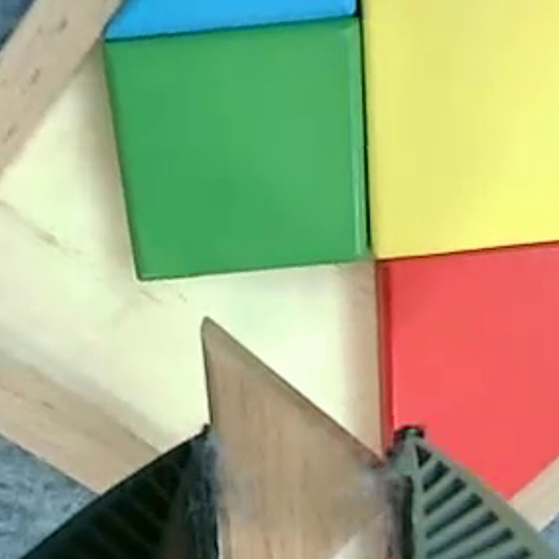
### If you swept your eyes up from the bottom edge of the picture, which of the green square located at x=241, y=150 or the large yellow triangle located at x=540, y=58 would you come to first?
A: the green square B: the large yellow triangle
A

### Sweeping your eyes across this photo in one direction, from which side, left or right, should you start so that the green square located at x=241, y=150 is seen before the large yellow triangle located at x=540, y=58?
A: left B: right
A

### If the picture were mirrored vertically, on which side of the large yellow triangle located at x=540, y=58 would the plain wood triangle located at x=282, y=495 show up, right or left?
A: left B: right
A

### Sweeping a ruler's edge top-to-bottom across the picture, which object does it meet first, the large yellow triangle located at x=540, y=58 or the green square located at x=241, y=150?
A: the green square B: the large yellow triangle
B

